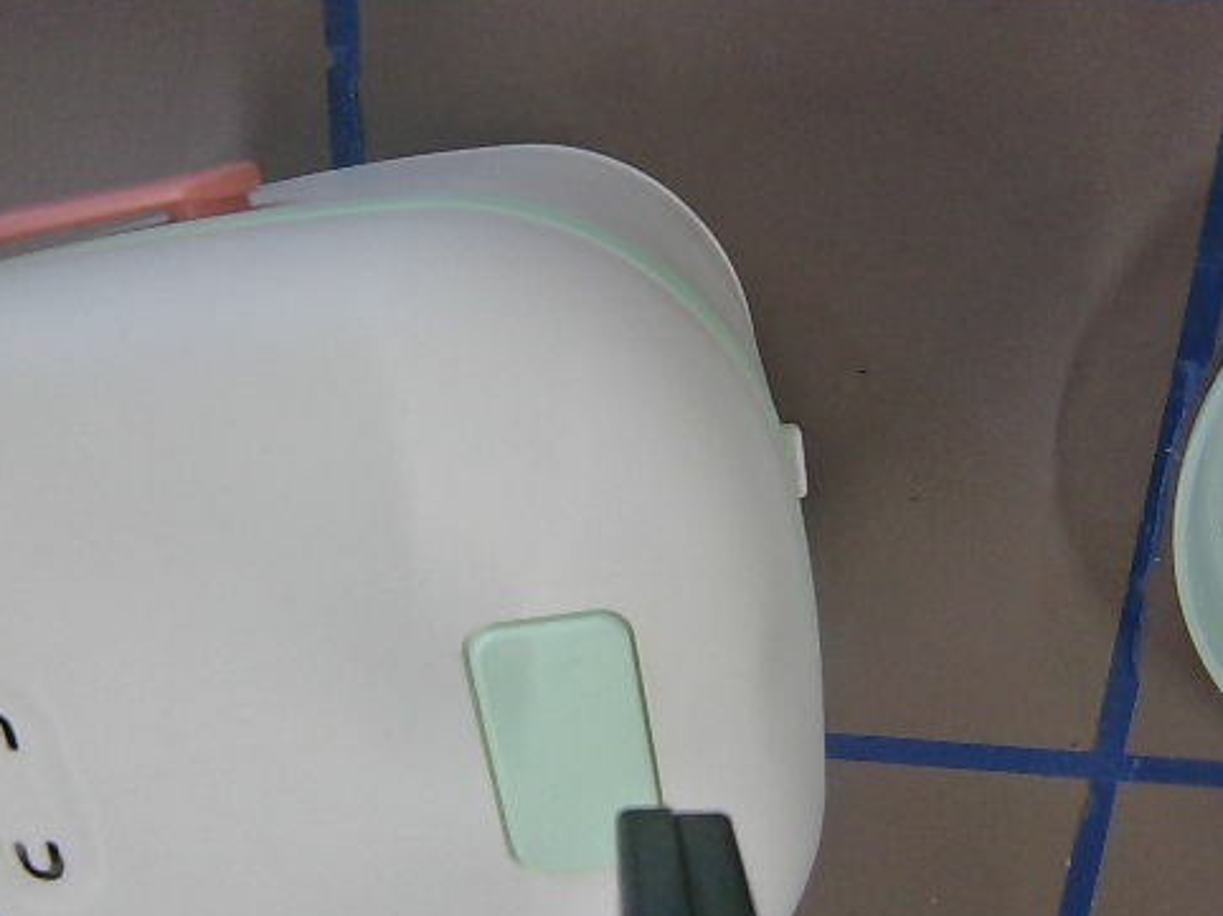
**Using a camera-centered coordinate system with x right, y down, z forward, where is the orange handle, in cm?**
(-6.7, -4.4, 19.8)

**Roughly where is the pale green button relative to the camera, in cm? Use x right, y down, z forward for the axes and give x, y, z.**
(-0.6, 3.4, 17.6)

